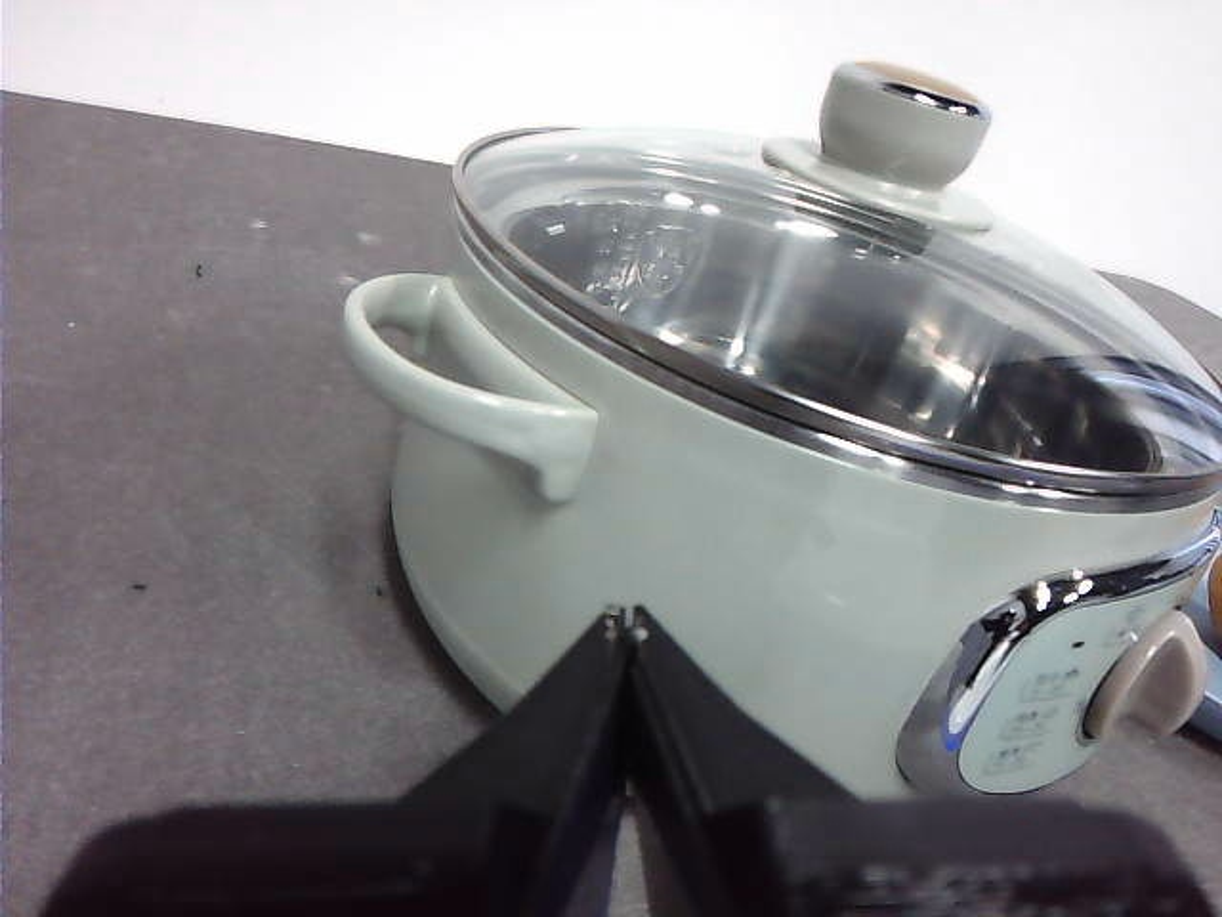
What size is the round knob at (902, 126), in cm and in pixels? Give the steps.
True span ≈ 4.3 cm
Edges: (823, 100), (974, 150)
Apparent span = √((974 - 823)² + (150 - 100)²) = 159 px
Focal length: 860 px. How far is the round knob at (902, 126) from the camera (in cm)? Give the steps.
Depth = focal length × true span / apparent span = 860 × 4.3 / 159 = 23.3 cm
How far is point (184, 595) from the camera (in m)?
0.278
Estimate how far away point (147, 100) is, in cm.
64.6
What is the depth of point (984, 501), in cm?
17.8
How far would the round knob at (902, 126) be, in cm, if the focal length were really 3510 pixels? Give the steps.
Depth = focal length × true span / apparent span = 3510 × 4.3 / 159 = 94.9 cm
